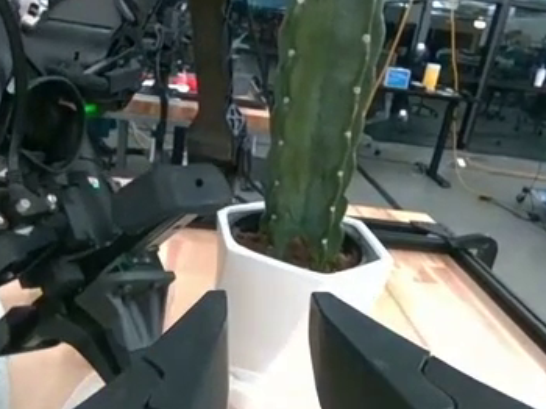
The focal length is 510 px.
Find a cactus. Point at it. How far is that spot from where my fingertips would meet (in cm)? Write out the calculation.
Where the fingertips would meet: pixel (281, 314), depth: about 10.9 cm
Cactus: pixel (331, 39), depth: about 32.7 cm
Ahead = object depth - fingertip depth = 32.7 - 10.9 = 21.8 cm
Right of the fingertips: about 5.4 cm
Down from the fingertips: about -14.0 cm
Straight-line distance = sqrt(ahead^2 + right^2 + down^2) = sqrt(21.8^2 + 5.4^2 + (-14.0)^2) = 26.5 cm
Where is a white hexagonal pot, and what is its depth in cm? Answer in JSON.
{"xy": [269, 288], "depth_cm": 36.2}
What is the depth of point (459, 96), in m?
4.334
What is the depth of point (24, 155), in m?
0.258
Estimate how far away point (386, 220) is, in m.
0.844
